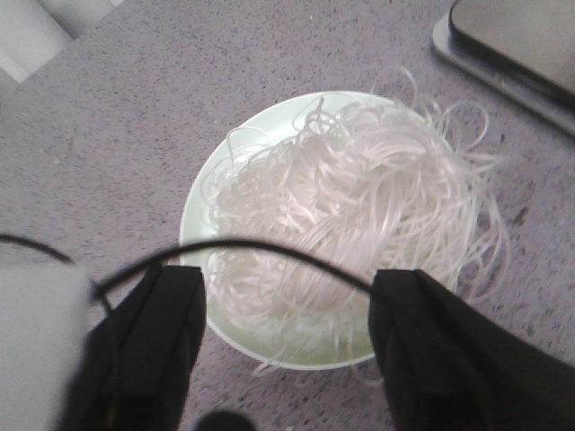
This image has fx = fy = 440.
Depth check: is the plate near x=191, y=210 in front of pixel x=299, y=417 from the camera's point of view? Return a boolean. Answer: False
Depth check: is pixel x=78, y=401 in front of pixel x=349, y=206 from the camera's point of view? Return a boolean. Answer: True
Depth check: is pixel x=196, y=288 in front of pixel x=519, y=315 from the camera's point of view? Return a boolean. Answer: True
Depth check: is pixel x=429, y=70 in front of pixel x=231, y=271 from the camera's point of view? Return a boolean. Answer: False
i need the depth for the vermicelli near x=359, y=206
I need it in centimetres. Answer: Approx. 22.3 centimeters.
